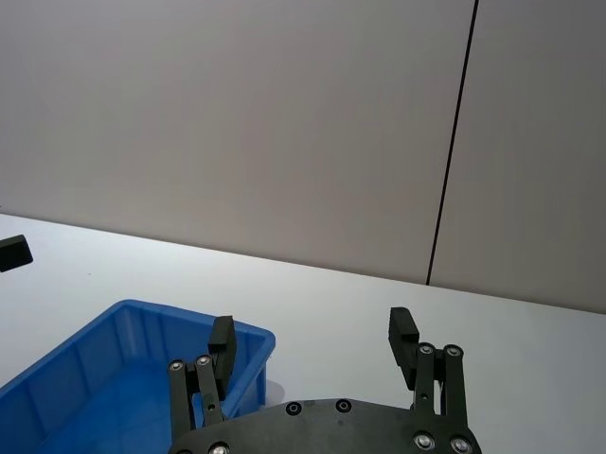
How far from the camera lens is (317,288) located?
546 millimetres

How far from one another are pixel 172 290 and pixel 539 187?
0.514 m

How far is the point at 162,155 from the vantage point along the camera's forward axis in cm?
61.5

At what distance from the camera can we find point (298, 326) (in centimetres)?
47.0

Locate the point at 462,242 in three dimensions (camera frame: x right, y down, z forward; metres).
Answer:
(0.231, 0.022, 0.532)

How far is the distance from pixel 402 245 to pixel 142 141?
45.2cm

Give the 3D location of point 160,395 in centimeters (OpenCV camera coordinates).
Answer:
(-13.8, 16.5, 36.3)

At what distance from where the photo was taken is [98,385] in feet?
1.194

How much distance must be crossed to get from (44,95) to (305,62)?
18.26 inches

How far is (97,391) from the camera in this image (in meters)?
0.362

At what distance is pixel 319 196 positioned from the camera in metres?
0.567

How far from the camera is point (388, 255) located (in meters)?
0.573

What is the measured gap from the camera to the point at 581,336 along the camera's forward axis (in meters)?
0.454

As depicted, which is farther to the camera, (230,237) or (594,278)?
(230,237)

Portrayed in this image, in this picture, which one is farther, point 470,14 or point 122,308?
point 470,14

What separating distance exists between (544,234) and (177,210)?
565 millimetres

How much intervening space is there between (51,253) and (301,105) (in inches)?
18.91

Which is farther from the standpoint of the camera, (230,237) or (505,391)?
(230,237)

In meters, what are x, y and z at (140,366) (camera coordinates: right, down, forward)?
(-0.172, 0.149, 0.396)

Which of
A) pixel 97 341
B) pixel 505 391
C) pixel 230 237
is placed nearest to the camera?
pixel 97 341

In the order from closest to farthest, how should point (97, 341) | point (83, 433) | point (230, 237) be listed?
point (83, 433) → point (97, 341) → point (230, 237)

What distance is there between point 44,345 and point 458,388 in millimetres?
478

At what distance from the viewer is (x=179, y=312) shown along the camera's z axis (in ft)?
1.232
